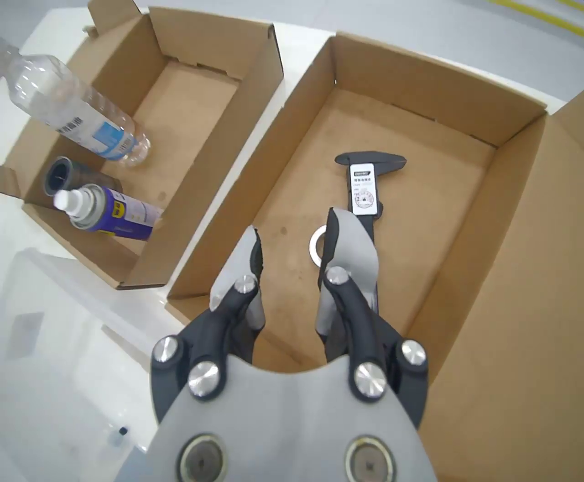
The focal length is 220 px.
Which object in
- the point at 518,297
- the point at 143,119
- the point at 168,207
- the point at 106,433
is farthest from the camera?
the point at 143,119

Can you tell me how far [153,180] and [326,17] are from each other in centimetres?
176.5

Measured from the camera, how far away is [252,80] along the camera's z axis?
237mm

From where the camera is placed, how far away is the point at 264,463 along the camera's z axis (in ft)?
0.144

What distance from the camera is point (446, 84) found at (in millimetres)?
201

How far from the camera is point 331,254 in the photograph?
0.324 feet

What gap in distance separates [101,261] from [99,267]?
1.7 centimetres

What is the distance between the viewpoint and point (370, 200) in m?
0.223

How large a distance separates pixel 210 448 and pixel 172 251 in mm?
236

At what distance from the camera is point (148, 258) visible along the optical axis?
0.218 m

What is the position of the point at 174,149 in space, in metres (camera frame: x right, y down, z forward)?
(-0.164, -0.114, 0.299)

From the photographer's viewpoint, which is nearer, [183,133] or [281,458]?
[281,458]

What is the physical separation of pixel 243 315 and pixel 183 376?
0.086 feet

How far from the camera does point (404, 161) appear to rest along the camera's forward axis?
0.226 m

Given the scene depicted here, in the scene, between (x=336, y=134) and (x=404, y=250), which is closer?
(x=404, y=250)

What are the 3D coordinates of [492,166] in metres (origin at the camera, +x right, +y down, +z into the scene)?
(0.209, -0.068, 0.217)

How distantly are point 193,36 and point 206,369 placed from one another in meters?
0.385

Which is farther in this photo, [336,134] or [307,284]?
[336,134]

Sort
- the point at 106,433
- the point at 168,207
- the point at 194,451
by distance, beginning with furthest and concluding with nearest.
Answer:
the point at 106,433
the point at 168,207
the point at 194,451

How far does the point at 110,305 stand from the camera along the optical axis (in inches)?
6.75

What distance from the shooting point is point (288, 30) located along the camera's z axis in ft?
1.012

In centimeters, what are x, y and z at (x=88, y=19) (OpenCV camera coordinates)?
(-45.7, -47.7, 42.0)

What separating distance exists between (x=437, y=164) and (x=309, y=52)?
0.753ft
